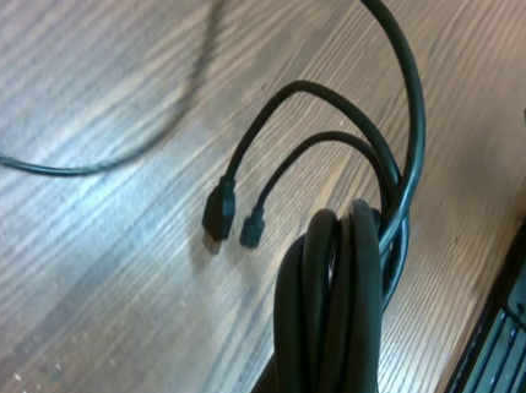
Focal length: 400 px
Need depth of the small plug located at [220, 202] from the camera. -> Maybe 0.288 m.
Can u tell how long the small plug located at [220, 202] is -> It comes to about 0.044 m.
Width of the small plug located at [220, 202] please. -> Approximately 0.021 m.
